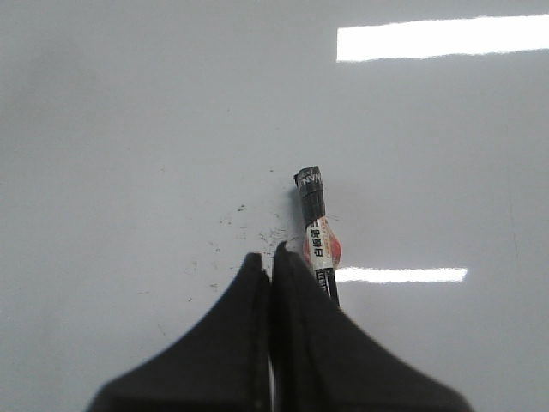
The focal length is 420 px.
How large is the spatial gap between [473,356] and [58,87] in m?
0.413

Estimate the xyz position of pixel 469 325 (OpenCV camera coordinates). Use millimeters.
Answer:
(147, 105, 321)

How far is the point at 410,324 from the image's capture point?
32.3 centimetres

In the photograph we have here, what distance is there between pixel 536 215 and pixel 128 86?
364 millimetres

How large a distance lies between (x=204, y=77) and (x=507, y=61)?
0.269 meters

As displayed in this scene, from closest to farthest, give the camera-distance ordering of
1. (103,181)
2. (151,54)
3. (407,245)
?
(407,245), (103,181), (151,54)

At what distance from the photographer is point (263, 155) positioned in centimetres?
36.3

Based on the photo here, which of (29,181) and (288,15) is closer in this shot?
(29,181)

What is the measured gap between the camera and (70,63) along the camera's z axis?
0.392 m

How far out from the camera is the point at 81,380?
12.72 inches

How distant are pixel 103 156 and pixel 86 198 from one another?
39 millimetres

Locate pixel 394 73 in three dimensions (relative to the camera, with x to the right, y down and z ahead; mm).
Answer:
(106, -101, 376)

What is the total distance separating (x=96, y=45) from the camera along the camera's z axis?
0.395m

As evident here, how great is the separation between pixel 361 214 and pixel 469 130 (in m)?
0.118

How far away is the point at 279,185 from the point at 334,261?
0.259 ft

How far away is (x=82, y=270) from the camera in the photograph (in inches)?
13.55

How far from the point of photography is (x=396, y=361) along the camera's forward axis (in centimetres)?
6.9

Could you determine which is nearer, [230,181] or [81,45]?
[230,181]

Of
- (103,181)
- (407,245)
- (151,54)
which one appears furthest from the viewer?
(151,54)

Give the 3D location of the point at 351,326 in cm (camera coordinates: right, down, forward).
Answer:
(1.5, 2.7, 8.2)

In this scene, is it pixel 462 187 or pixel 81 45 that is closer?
pixel 462 187

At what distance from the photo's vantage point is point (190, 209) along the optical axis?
0.354 metres

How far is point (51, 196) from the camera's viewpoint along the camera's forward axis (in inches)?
14.21
